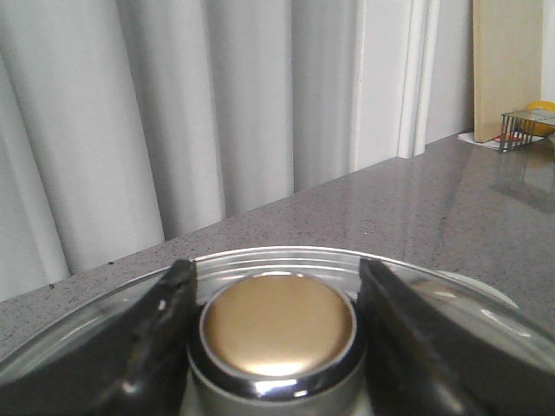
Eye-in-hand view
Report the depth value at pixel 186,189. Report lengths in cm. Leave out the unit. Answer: 58.2
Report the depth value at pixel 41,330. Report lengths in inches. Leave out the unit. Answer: 7.6
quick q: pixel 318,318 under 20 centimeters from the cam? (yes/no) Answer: Yes
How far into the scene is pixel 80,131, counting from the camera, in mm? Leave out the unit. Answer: 464
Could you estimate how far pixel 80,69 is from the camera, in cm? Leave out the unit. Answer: 44.1
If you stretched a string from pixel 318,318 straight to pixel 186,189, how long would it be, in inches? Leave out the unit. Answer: 19.3
